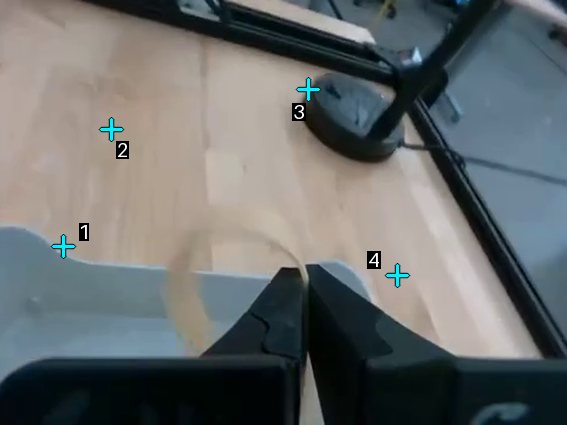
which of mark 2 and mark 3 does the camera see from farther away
Mark 3
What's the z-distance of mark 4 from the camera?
About 342 mm
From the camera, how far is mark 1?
About 238 mm
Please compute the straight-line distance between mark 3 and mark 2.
About 225 mm
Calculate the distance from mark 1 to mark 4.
About 265 mm
